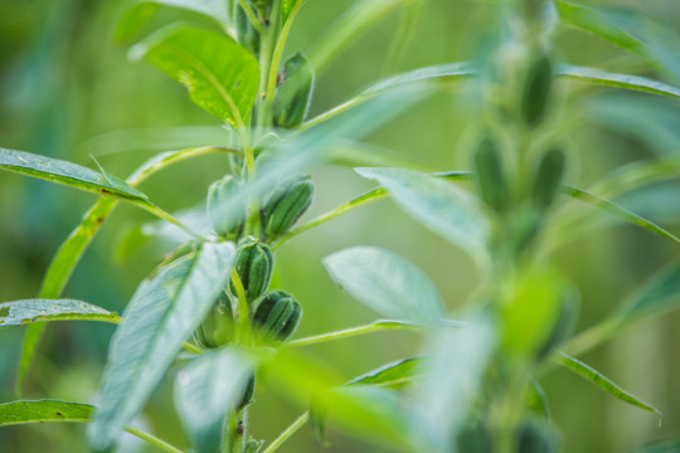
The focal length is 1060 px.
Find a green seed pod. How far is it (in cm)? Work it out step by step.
Position in the image: (491, 175)
Endpoints: (484, 139), (499, 212)
Apparent size = √((499 - 484)² + (212 - 139)²) = 75 px
Real size ≈ 2.1 cm
Distance = focal length × real size / apparent size = 1060 × 2.1 / 75 = 29.7 cm
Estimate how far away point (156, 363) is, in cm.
29.3
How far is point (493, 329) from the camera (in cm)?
27.5
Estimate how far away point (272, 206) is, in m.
0.381
